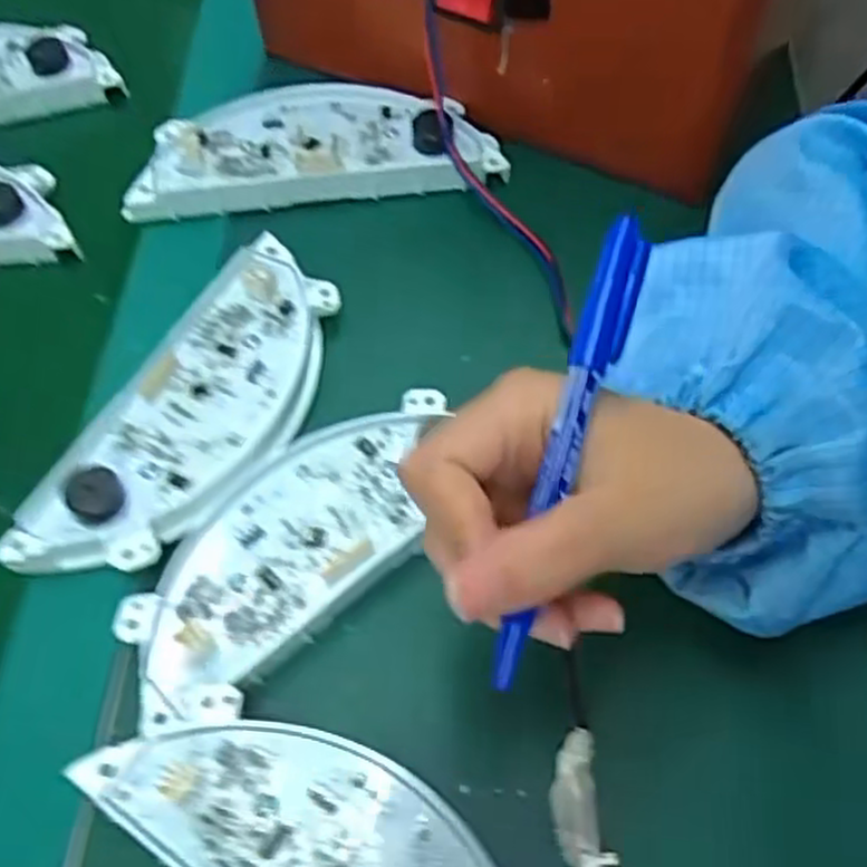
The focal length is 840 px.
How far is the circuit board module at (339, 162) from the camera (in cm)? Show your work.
Edge pixels: (123, 202), (510, 162)
Physical size ≈ 19.5 cm
Apparent size = sqrt((510 - 123)^2 + (202 - 162)^2) = 389 px
Distance from the camera = focal length * physical size / apparent size = 840 * 19.5 / 389 = 42.1 cm
